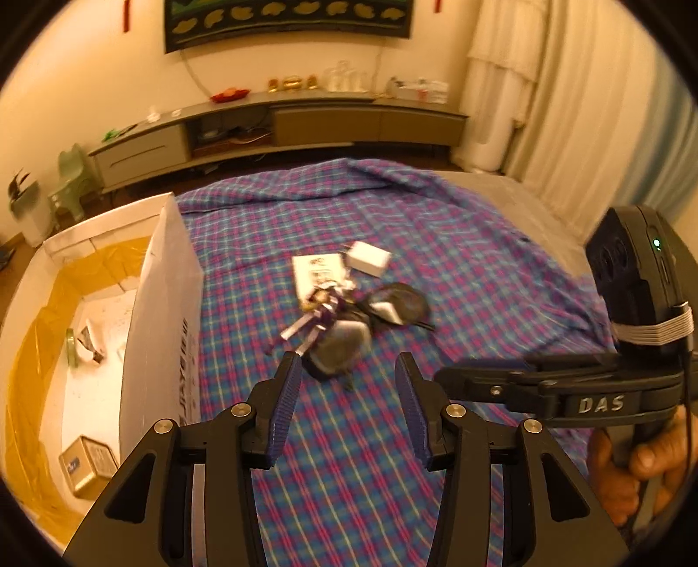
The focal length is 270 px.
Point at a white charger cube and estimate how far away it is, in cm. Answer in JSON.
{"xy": [368, 258], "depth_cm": 30.6}
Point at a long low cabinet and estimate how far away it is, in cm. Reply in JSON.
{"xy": [279, 127], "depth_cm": 115.4}
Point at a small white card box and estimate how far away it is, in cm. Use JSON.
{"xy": [316, 269], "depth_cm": 28.2}
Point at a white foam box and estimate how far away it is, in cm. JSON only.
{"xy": [169, 331], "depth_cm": 16.9}
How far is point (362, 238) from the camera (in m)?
0.36
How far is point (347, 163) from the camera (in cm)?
40.6
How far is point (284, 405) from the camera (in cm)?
8.8
